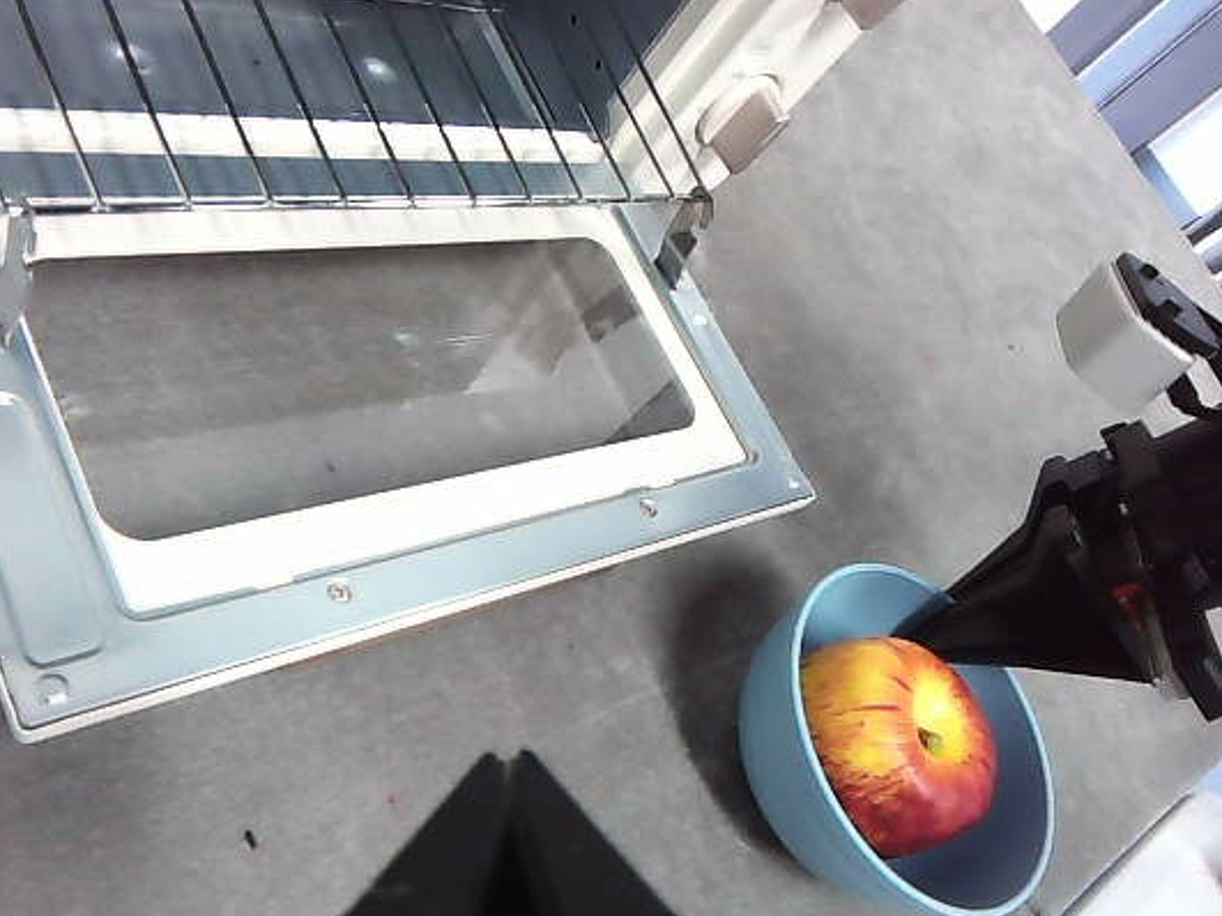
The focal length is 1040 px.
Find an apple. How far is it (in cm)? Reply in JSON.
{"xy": [900, 742], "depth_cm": 34.8}
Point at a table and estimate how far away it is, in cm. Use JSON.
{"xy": [334, 875], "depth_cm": 29.5}
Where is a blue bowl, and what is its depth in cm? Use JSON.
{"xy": [804, 769], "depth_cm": 33.0}
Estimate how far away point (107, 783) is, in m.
0.277
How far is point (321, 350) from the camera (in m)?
0.378
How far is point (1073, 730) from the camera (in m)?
0.501
